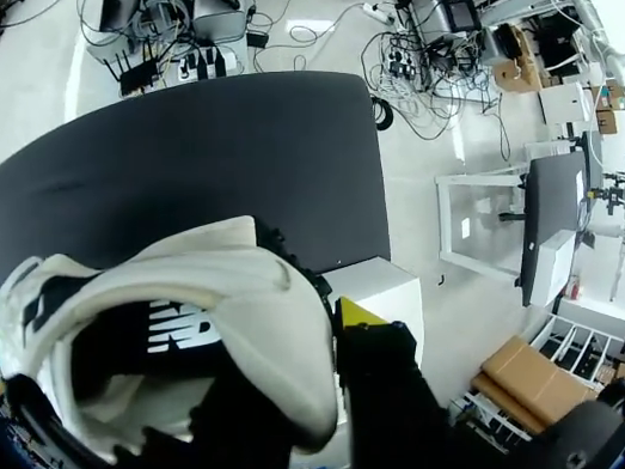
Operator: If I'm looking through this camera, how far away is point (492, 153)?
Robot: Depth: 157.9 centimeters.
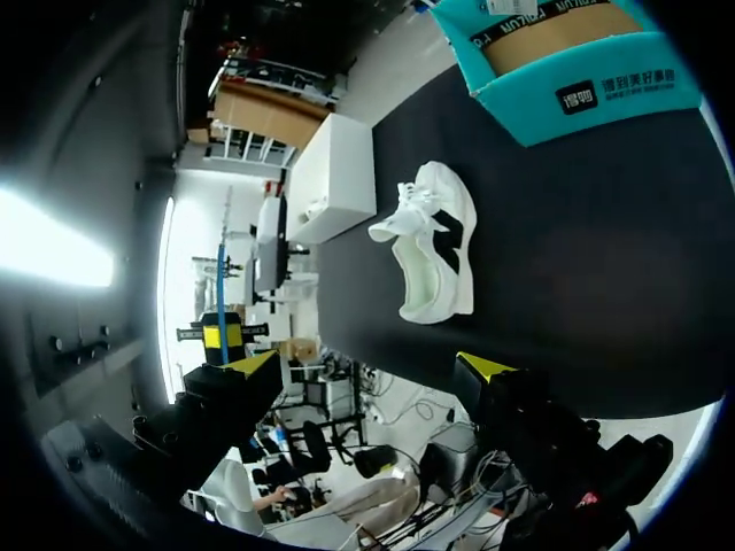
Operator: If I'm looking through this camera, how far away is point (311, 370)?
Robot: Depth: 232.9 centimeters.
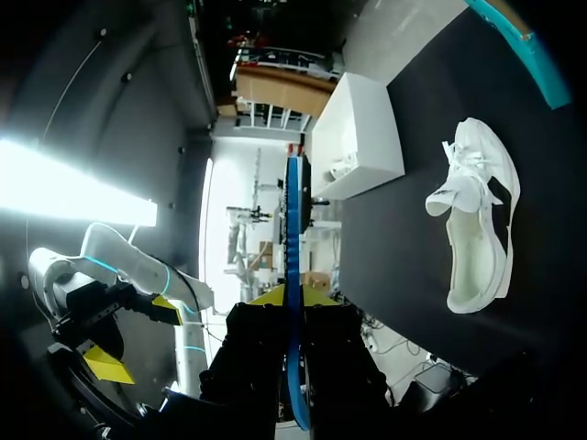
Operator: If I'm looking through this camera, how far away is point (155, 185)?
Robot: Depth: 317.1 centimeters.
